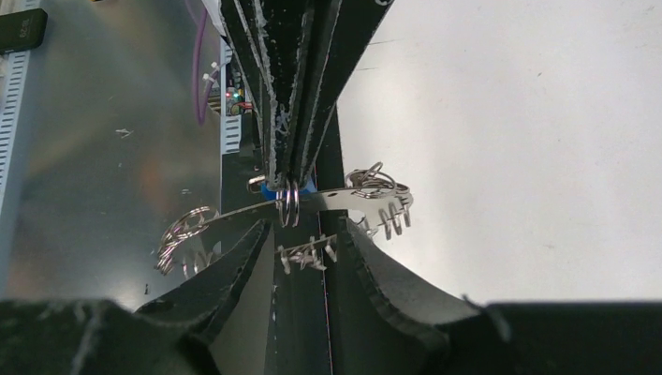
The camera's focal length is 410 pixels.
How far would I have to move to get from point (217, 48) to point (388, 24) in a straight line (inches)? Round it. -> I get 10 inches.
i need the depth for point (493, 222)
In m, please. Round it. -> Close to 0.50 meters.
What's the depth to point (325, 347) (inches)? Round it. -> About 19 inches from the camera.
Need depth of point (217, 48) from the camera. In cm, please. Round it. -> About 61 centimeters.
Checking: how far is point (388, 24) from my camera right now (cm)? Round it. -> Depth: 60 centimeters.
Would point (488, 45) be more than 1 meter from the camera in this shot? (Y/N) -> N
